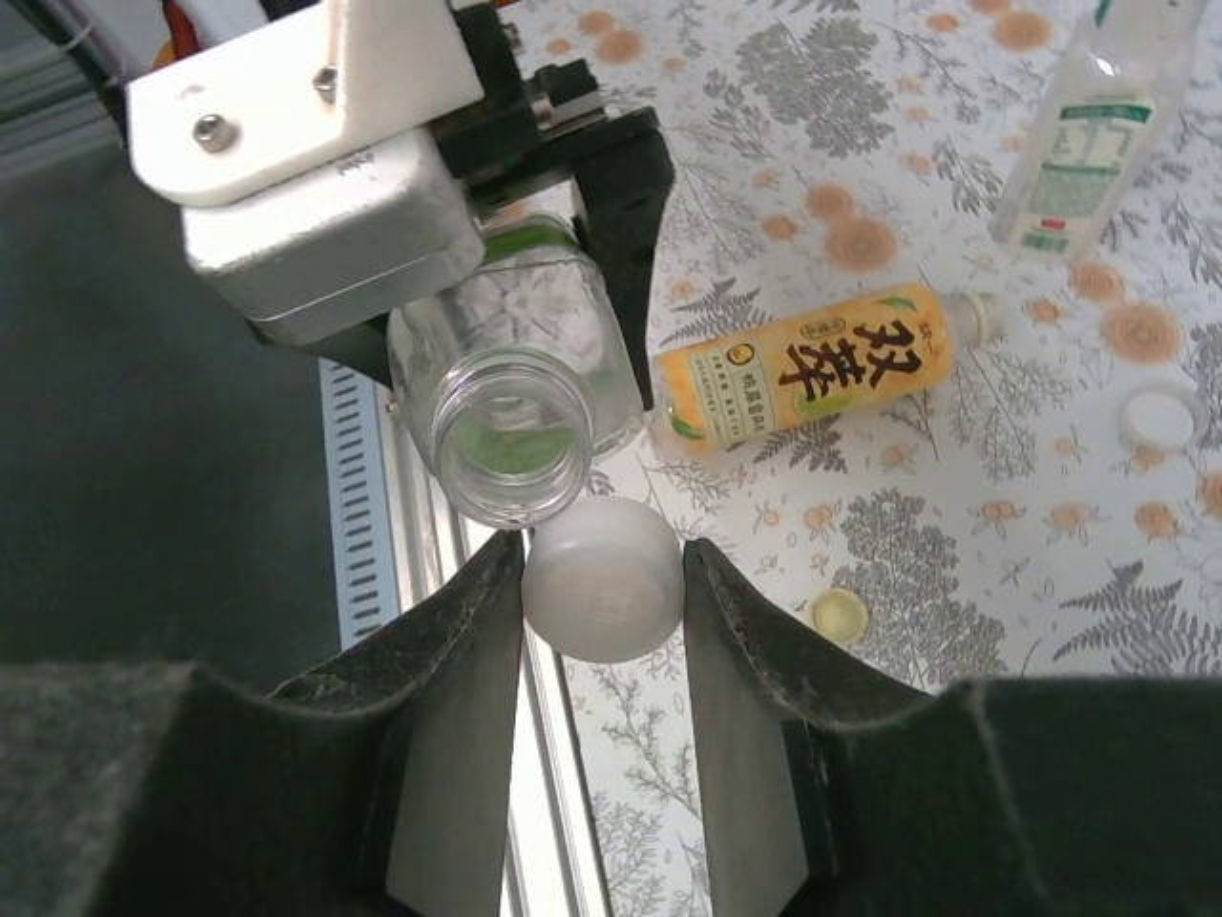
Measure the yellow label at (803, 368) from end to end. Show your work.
Physical span ≈ 15.2 cm
Opposite edges: (671, 406), (945, 328)
Span in pixels = √((945 - 671)² + (406 - 328)²) = 285 px
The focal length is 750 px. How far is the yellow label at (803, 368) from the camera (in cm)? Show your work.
Distance from the camera = focal length × physical span / span in pixels = 750 × 15.2 / 285 = 40.0 cm
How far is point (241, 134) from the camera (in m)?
0.114
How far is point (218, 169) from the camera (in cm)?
11.2
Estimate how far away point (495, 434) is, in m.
0.150
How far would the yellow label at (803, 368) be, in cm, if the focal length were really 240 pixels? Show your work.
Distance from the camera = focal length × physical span / span in pixels = 240 × 15.2 / 285 = 12.8 cm
